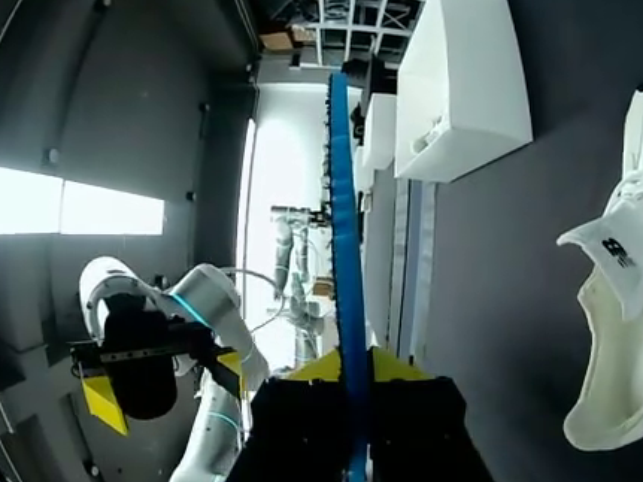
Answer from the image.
Work out whether the spot at (473, 175) or the spot at (249, 142) is the more distant one. spot at (249, 142)
What's the range from the camera to the spot at (251, 94)? Measure in m. Round it. 4.81
So how far away from us is the spot at (137, 288) in this picture? Measure in m. Round it. 0.32
Give me the range from the camera to the spot at (587, 15). Measure in m. Round it. 0.19
